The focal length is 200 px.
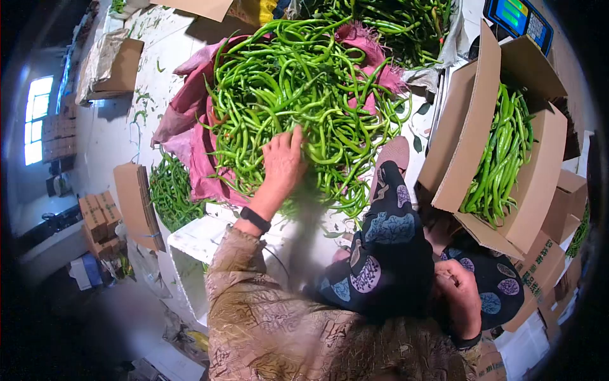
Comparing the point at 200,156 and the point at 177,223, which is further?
the point at 177,223

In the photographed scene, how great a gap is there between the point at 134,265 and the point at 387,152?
2.418 m

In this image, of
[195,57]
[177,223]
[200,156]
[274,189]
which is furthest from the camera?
[177,223]

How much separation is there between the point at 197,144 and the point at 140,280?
200.9 centimetres

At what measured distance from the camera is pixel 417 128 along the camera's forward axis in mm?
531

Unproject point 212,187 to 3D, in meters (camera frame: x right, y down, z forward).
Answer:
(-0.360, 0.031, 0.697)

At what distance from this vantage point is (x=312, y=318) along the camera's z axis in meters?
0.218

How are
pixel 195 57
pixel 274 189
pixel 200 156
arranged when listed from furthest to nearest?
pixel 200 156
pixel 195 57
pixel 274 189

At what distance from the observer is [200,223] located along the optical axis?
0.709 metres

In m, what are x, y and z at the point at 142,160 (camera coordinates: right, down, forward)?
(-0.998, -0.115, 0.876)

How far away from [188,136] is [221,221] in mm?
382

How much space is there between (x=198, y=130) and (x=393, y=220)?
28.09 inches

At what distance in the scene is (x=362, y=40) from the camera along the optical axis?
420 millimetres

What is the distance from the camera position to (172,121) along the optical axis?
592 millimetres

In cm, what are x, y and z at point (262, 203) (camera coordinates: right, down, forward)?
(-8.4, 4.7, 37.1)

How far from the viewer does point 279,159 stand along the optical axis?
1.333 ft

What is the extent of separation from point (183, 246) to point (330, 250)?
518 mm

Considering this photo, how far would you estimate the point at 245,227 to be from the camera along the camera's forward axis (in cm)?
34.5

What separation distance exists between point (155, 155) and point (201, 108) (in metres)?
0.466

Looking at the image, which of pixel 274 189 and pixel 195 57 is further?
pixel 195 57

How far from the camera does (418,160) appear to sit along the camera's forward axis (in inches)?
21.61

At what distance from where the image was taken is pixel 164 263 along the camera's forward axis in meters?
1.076
